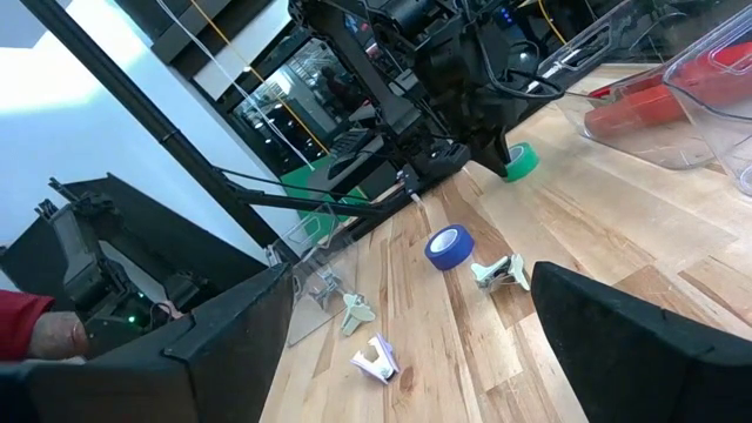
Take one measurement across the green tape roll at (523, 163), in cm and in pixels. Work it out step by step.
True size ~ 5.5 cm
Opposite edges: (520, 178), (525, 142)
Size in pixels = sqrt((525 - 520)**2 + (178 - 142)**2) = 36 px
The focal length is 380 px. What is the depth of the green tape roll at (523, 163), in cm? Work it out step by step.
Depth = focal length * true size / size in pixels = 380 * 5.5 / 36 = 58.1 cm
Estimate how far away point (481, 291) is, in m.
0.407
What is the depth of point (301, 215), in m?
0.837
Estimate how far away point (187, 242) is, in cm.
296.2
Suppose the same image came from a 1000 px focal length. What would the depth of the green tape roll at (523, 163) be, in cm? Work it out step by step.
Depth = focal length * true size / size in pixels = 1000 * 5.5 / 36 = 152.8 cm
